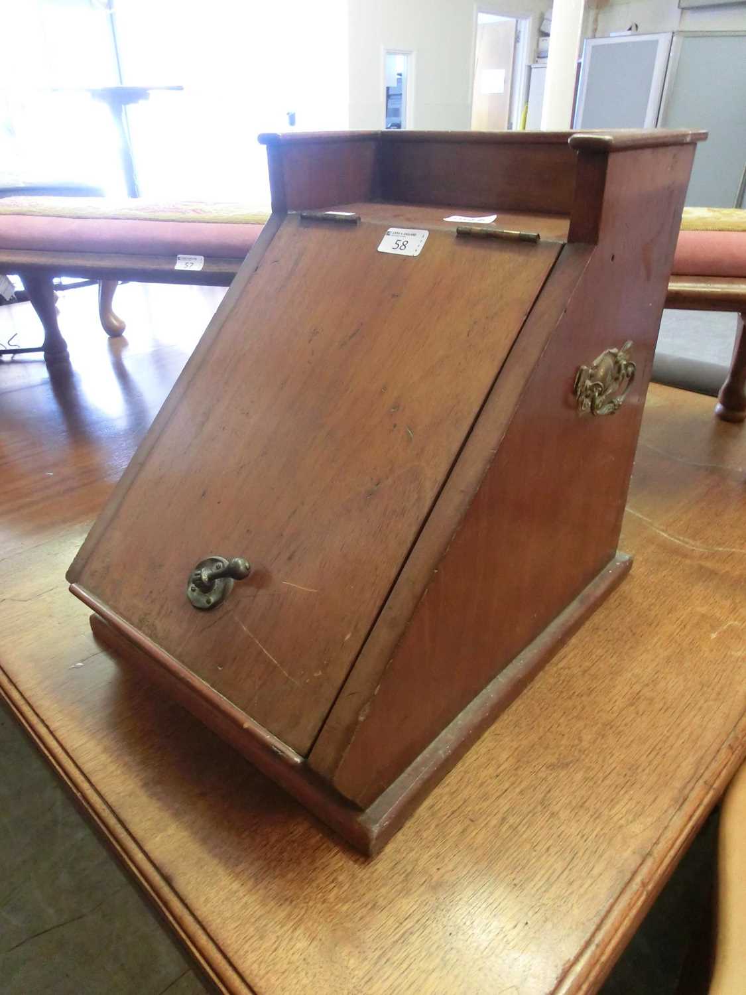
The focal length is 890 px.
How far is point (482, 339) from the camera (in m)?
0.767
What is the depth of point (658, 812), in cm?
78.6
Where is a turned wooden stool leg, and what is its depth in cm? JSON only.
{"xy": [46, 312], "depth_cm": 171.4}
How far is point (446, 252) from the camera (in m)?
0.822
